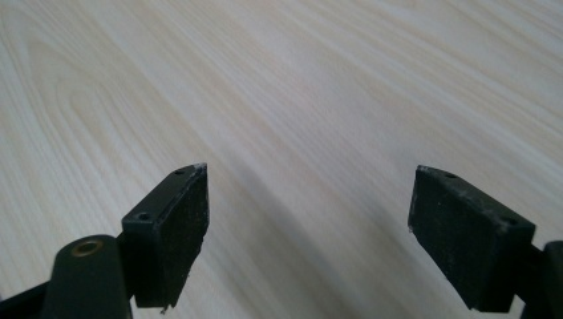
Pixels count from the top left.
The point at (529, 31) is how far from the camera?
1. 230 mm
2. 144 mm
2
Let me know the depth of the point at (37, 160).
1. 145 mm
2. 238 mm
1
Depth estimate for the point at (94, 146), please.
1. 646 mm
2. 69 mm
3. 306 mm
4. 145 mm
4
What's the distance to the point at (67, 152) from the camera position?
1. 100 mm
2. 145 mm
2
